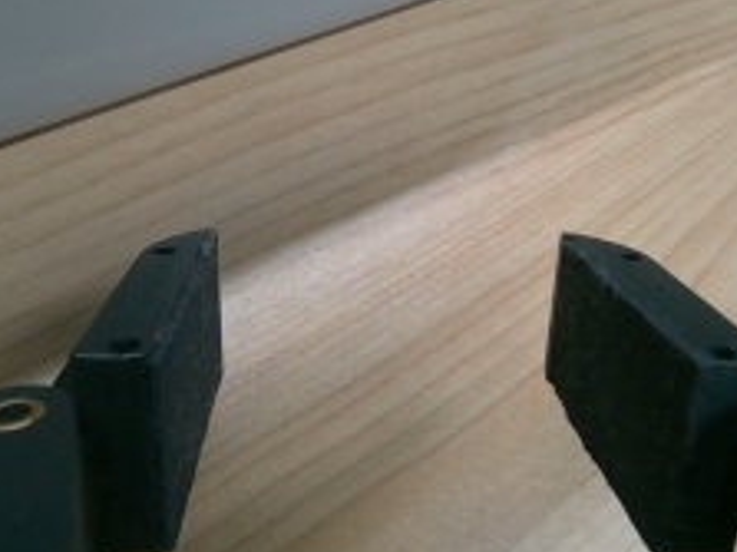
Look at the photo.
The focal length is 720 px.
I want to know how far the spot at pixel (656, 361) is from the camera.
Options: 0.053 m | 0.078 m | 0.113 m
0.078 m
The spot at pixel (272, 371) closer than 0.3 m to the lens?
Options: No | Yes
Yes
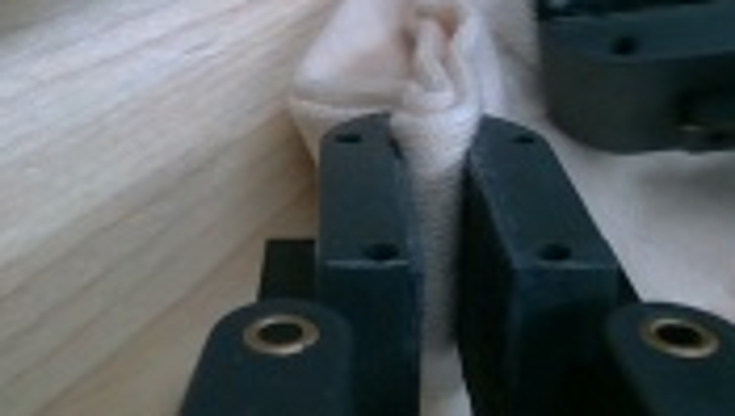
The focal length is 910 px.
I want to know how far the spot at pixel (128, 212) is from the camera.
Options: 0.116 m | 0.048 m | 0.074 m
0.116 m
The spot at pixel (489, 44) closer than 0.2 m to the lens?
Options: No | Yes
Yes
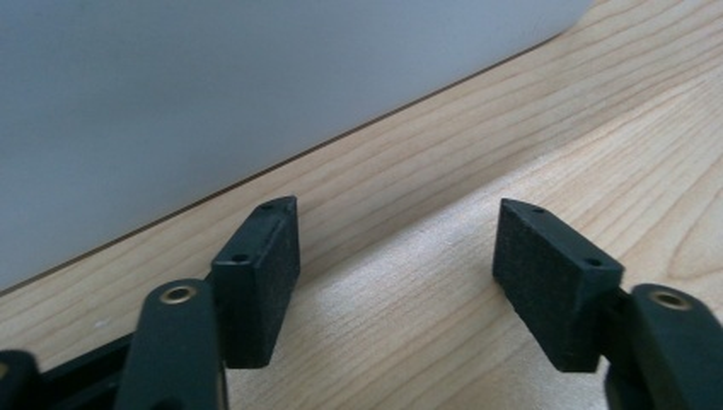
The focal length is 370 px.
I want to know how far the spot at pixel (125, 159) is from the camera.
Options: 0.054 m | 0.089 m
0.089 m
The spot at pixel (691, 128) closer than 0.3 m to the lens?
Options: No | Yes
Yes
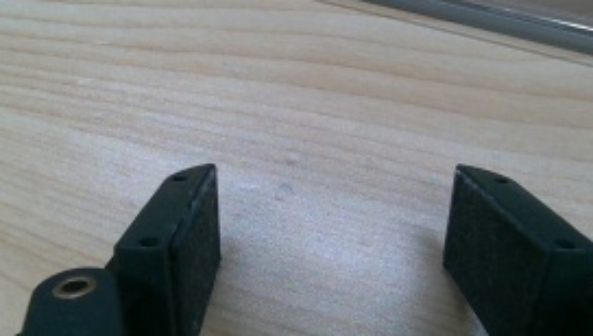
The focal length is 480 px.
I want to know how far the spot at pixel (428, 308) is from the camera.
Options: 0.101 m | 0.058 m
0.101 m
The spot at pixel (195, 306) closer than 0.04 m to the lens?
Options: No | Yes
No
